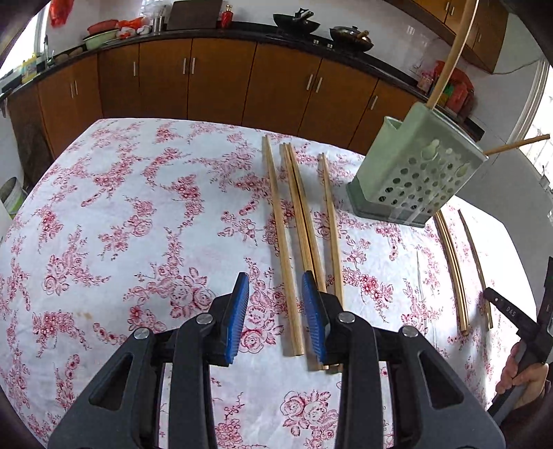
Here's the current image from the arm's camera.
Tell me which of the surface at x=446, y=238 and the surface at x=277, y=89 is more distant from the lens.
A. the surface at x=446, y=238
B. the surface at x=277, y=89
B

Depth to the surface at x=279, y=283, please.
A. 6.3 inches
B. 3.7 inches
A

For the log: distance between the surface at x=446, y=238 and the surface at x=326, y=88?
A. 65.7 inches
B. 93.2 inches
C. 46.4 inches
C

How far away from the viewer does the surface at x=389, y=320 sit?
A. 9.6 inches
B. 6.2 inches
B

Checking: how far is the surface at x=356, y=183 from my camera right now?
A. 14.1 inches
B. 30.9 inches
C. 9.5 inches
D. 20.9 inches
C

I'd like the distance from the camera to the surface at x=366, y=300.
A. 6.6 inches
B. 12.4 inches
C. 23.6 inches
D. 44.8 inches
A

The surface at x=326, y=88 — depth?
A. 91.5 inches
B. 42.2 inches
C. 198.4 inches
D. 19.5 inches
B

